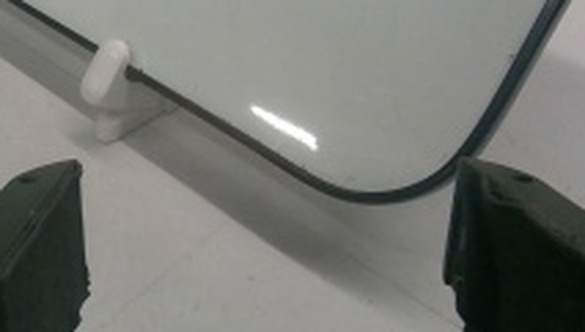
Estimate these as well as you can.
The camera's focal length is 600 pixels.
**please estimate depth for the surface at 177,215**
186 millimetres

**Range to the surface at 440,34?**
156 millimetres

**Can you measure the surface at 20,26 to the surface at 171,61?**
114 millimetres

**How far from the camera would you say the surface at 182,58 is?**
185 millimetres

